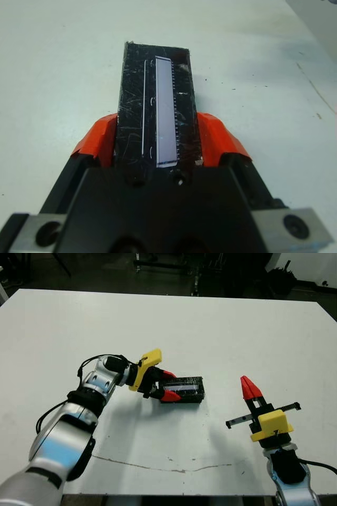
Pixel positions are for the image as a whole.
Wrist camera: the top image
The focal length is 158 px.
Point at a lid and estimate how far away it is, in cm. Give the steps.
Position in the image: (157, 100)
Edges: (119, 104), (195, 110)
Apparent span = sqrt((195 - 119)**2 + (110 - 104)**2) = 76 px
Real span ~ 5.6 cm
Depth = focal length * real span / apparent span = 158 * 5.6 / 76 = 11.6 cm
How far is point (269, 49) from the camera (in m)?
0.223
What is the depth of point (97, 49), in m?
0.209
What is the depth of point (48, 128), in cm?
14.8
